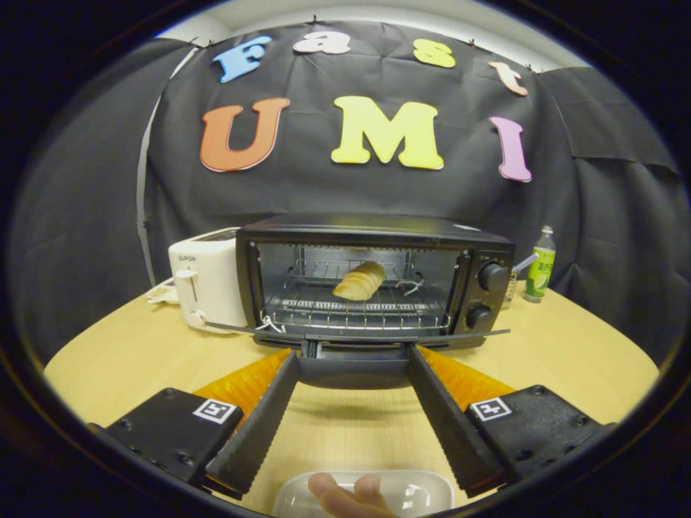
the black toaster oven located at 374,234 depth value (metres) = 0.233
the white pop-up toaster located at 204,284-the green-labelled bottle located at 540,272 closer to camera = white pop-up toaster
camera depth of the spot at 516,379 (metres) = 0.212
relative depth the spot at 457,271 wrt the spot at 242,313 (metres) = -0.075
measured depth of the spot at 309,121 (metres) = 0.609
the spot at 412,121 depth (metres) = 0.628
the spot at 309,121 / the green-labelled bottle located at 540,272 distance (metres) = 0.796
